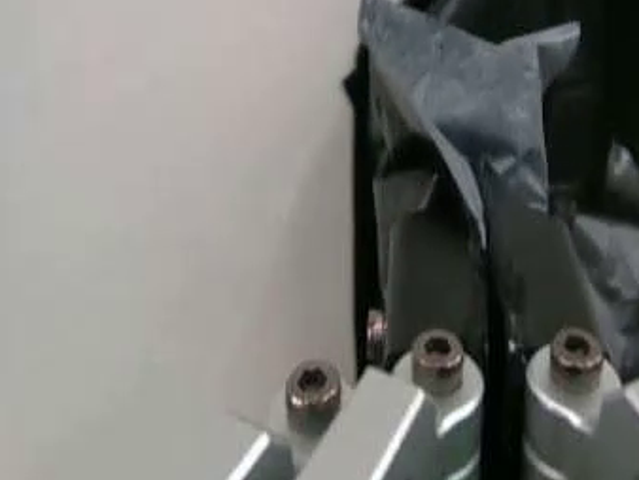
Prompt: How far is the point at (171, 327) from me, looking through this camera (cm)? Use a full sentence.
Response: The distance between the lens and the point at (171, 327) is 42.3 cm.

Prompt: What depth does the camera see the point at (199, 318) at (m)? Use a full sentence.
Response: The estimated depth of the point at (199, 318) from the camera is 0.425 m.

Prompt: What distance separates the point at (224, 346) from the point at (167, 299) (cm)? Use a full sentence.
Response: The segment joining the point at (224, 346) and the point at (167, 299) has a length of 4.8 cm.

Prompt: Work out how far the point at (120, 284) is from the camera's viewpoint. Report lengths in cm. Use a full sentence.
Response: In this image, the depth of the point at (120, 284) is roughly 40.3 cm.

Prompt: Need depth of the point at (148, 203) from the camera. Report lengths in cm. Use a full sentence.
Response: Looking through the camera, the point at (148, 203) is about 38.7 cm away.

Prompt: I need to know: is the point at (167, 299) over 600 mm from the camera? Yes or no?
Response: no

